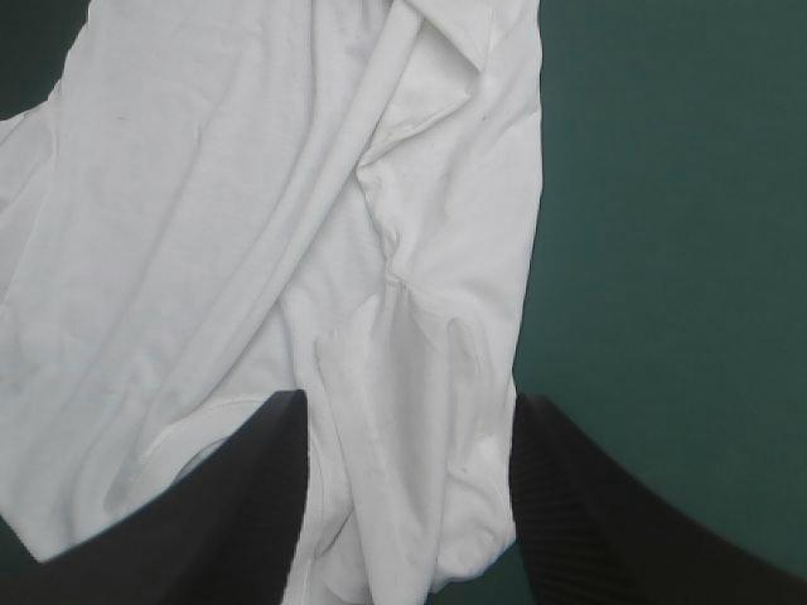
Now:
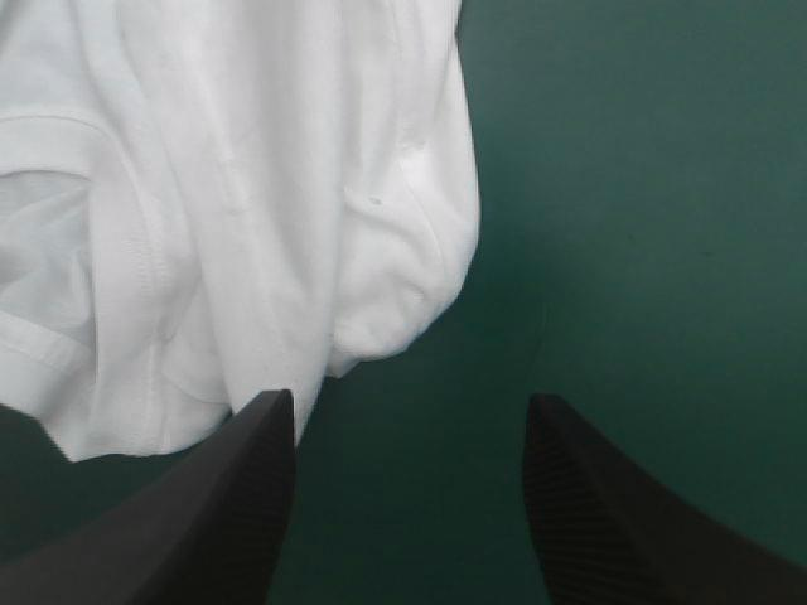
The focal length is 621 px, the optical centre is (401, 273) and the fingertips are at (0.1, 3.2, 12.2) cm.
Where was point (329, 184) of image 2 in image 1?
[439, 459]
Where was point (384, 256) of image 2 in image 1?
[469, 507]
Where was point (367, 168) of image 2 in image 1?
[459, 448]
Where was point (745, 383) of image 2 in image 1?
out of view
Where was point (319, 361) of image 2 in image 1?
[428, 577]
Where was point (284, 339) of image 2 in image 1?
[407, 559]
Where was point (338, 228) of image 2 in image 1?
[443, 488]
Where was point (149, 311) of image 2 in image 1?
[312, 536]
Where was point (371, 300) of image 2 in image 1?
[460, 537]
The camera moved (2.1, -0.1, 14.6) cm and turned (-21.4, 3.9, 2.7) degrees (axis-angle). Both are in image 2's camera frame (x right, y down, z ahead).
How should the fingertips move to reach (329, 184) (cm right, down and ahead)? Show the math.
Same point in image 1: (439, 459)
Lens distortion: small
With the camera's turn undone = (439, 459) rotated by (21.4, -3.9, -2.7) degrees = (399, 221)
Shift in x = 399 - 329 = 70 px
Pixels from centre = 399 - 401 = -2 px
Depth = (focal length * move right - pixels from centre * move ahead) / shift = (621 * 2.1 - (-2) * 14.6) / 70 = (1304.1 - (-29.2)) / 70 = 1333.3 / 70 = 19.0 cm
Right of the camera = (x - centre x) * depth / focal length = (329 - 401) * 19.0 / 621 = -2.2 cm
Down from the camera = (y - centre y) * depth / focal length = (184 - 273) * 19.0 / 621 = -2.7 cm
From the fingertips = (right, down, depth) - fingertips = (-2.2, -2.7, 19.0) - (0.1, 3.2, 12.2) = (-2.3, -5.9, 6.8) cm
If I closed now, would that point be between the fingertips? no
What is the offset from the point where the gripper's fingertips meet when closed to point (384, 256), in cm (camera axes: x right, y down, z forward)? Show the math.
Same point in image 1: (469, 507)
Lens distortion: small
With the camera's turn undone = (469, 507) rotated by (21.4, -3.9, -2.7) degrees = (428, 262)
Shift in x = 428 - 384 = 44 px
Pixels from centre = 428 - 401 = 27 px
Depth = (focal length * move right - pixels from centre * move ahead) / shift = (621 * 2.1 - 27 * 14.6) / 44 = (1304.1 - 394.2) / 44 = 909.9 / 44 = 20.7 cm
Right of the camera = (x - centre x) * depth / focal length = (384 - 401) * 20.7 / 621 = -0.6 cm
Down from the camera = (y - centre y) * depth / focal length = (256 - 273) * 20.7 / 621 = -0.6 cm
From the fingertips = (right, down, depth) - fingertips = (-0.6, -0.6, 20.7) - (0.1, 3.2, 12.2) = (-0.7, -3.8, 8.5) cm
If I closed now, would that point be between the fingertips? no
